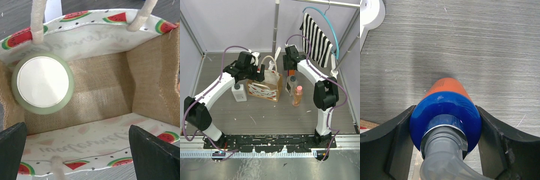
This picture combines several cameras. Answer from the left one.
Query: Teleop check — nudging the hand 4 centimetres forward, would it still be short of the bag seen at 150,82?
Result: yes
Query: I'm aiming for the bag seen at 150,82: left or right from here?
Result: right
